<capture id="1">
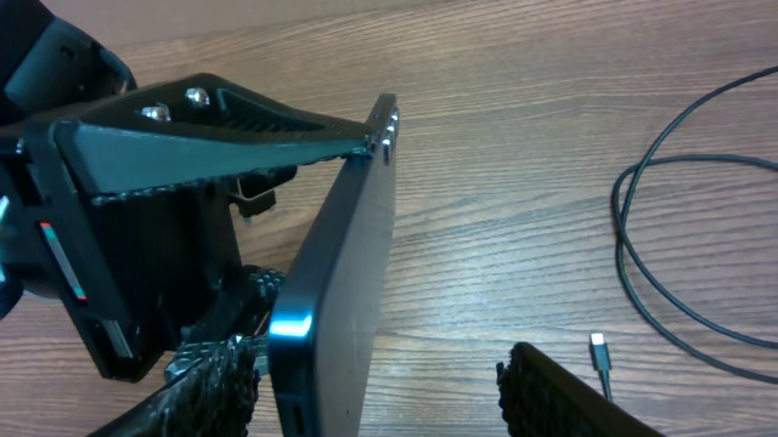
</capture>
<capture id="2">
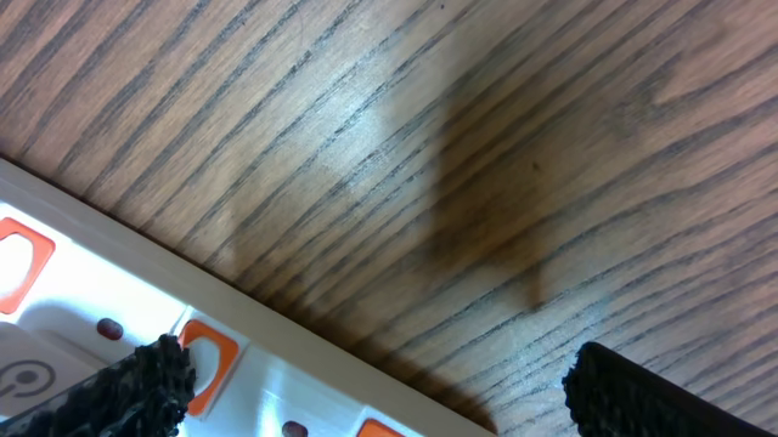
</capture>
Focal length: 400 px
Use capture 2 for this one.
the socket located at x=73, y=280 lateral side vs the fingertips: left
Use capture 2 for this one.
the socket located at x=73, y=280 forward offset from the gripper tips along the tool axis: 12 mm
